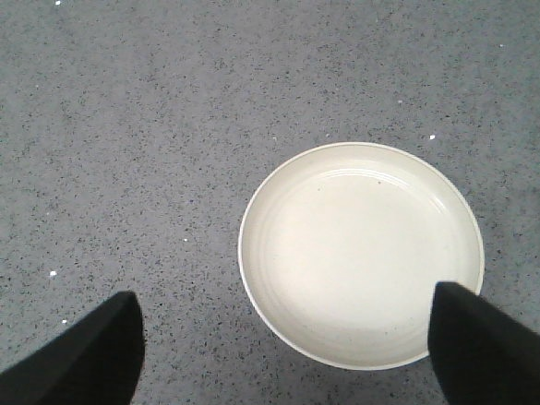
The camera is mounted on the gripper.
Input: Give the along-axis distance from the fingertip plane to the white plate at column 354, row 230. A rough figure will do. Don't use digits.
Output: Two hundred fifty-three millimetres
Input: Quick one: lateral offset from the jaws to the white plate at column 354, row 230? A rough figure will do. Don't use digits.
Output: Sixty-four millimetres to the right
